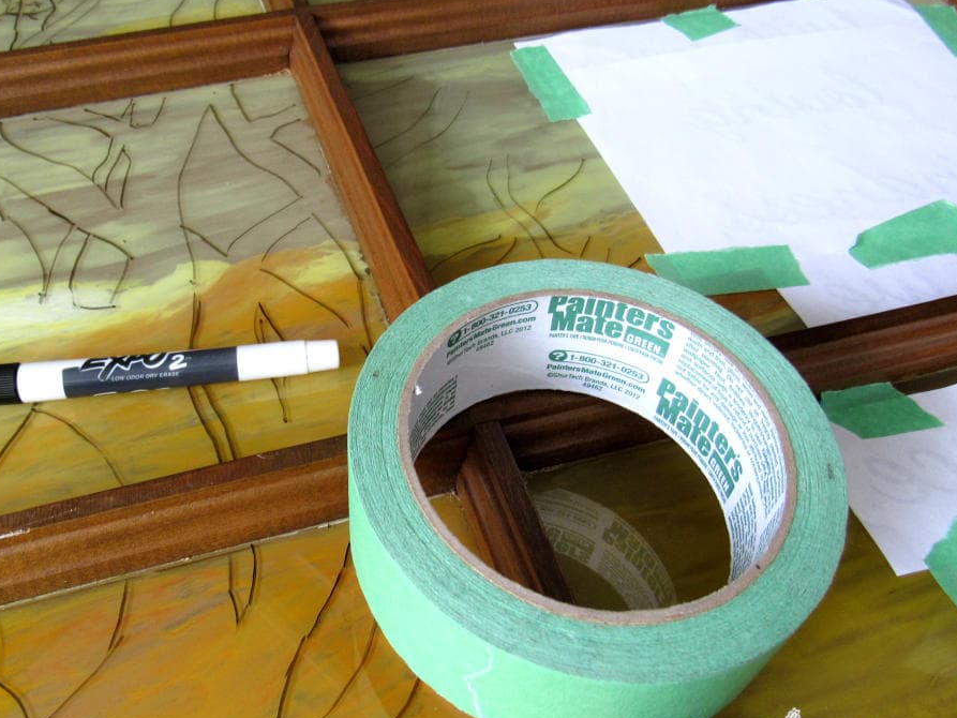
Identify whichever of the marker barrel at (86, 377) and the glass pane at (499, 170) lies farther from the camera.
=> The glass pane.
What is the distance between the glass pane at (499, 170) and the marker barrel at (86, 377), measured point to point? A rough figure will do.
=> About 0.14 m.
